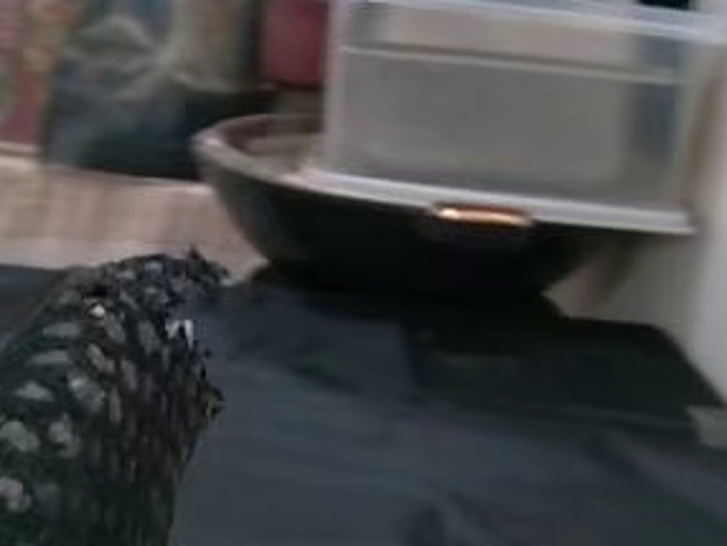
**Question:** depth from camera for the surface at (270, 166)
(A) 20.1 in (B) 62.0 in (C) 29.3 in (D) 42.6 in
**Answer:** C

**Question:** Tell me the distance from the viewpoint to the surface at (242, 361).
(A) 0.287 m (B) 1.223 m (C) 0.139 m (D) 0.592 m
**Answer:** D

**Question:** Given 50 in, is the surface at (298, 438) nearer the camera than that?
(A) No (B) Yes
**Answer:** B

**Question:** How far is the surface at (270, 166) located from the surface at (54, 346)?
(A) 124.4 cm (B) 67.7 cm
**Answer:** B

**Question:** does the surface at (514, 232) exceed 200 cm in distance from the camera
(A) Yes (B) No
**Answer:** B

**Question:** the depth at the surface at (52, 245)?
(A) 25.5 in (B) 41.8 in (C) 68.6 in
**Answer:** B

